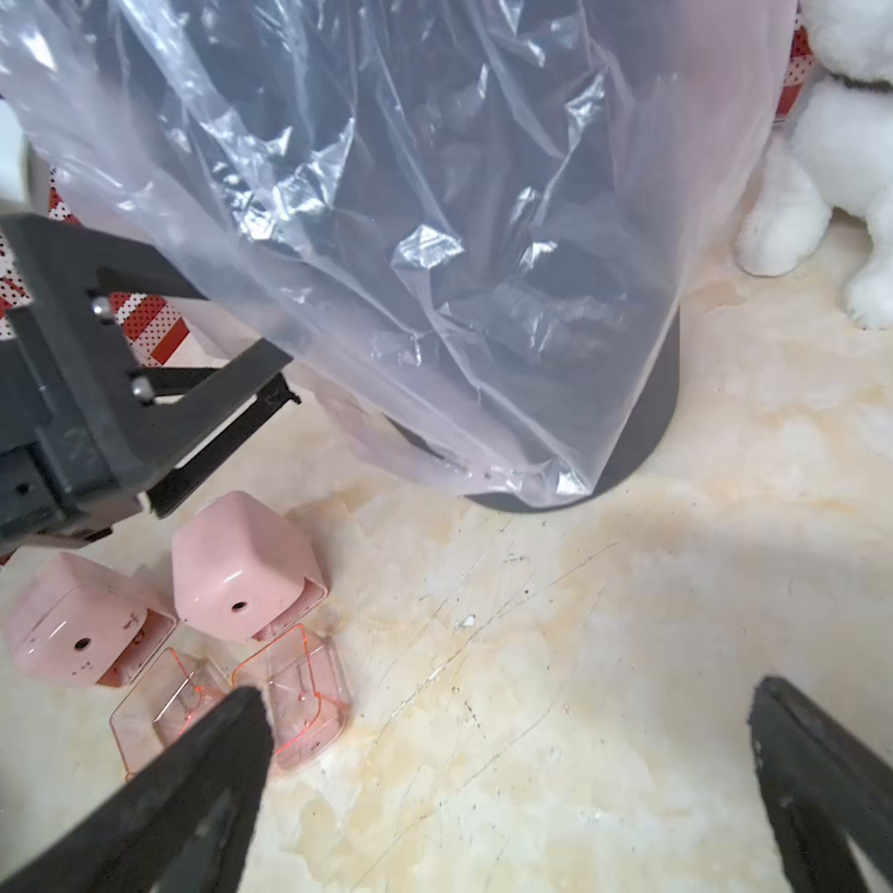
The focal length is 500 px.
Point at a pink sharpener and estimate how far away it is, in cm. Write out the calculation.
Position in the image: (90, 624)
Opposite edges: (29, 581), (137, 673)
Apparent size = sqrt((137 - 29)^2 + (673 - 581)^2) = 142 px
True size ≈ 9.2 cm
Depth = focal length * true size / apparent size = 500 * 9.2 / 142 = 32.4 cm
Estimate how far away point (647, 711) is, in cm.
24.9
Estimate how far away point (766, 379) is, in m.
0.326
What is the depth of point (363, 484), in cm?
39.2
